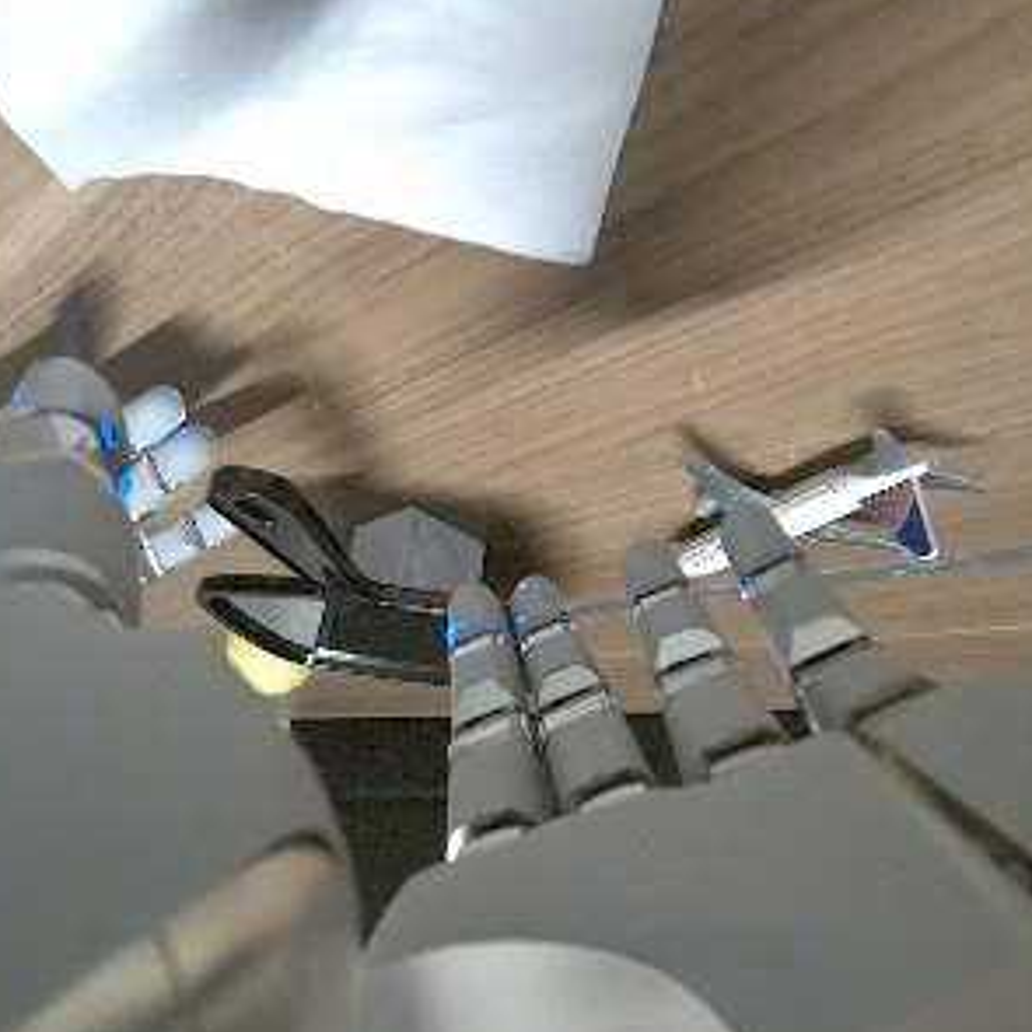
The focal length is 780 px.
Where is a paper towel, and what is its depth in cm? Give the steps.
Position in the image: (400, 89)
Edge pixels: (1, 111), (627, 111)
Size in pixels = 627 − 1 = 626 px
Real size ≈ 15.3 cm
Distance from the camera = focal length × real size ÷ size in pixels = 780 × 15.3 ÷ 626 = 19.1 cm
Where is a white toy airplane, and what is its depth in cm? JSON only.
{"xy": [876, 488], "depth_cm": 27.5}
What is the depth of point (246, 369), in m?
0.309
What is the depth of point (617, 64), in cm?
16.7
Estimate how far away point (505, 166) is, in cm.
19.7
